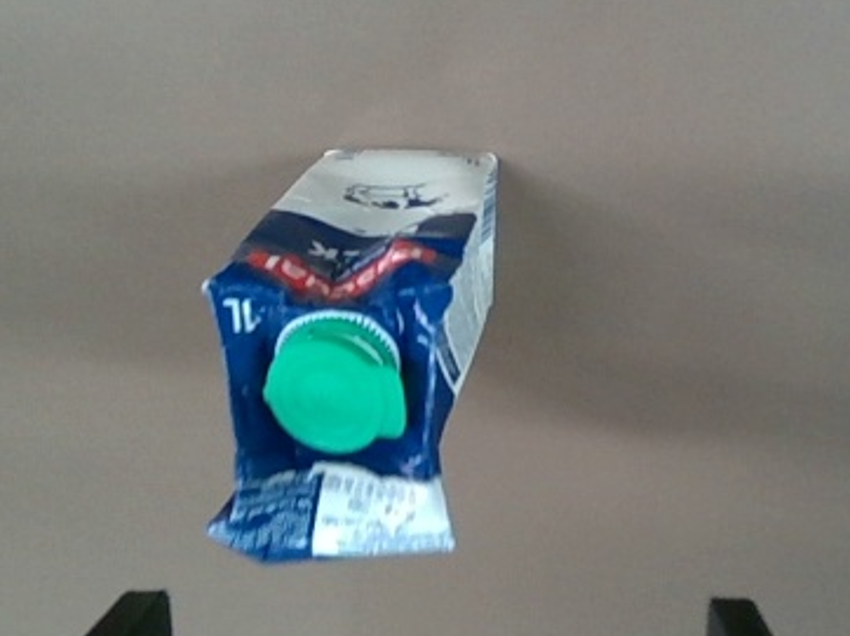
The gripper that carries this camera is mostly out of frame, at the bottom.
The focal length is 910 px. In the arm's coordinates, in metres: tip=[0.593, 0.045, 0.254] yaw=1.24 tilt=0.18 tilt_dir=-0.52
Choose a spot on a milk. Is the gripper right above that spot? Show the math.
Milk: at (358, 393)
Spot straight below the gripper: (497, 258)
Error right in the image ≈ -0.026 m
Error up in the image ≈ 0.018 m (measured in the arm's xy plane; from this camera angle, the point appears below the landing spot)
Image right, in the arm's axes = (cos(yaw), sin(yaw)) = (cos(1.24), sin(1.24)) = (0.325, 0.946)
Image up, in the arm's axes = (-sin(yaw), cos(yaw)) = (-0.946, 0.325)
Move = error right · image right + error up · image up = -0.026 · (0.325, 0.946) + 0.018 · (-0.946, 0.325) = (-0.025, -0.019) m
Goal = tip + move = (0.593, 0.045) + (-0.025, -0.019) = (0.568, 0.026) m
Distance to move = √((-0.025)² + (-0.019)²) = 0.031 m
Lined up (within 0.02 m)? 0.031 ≥ 0.02, so no
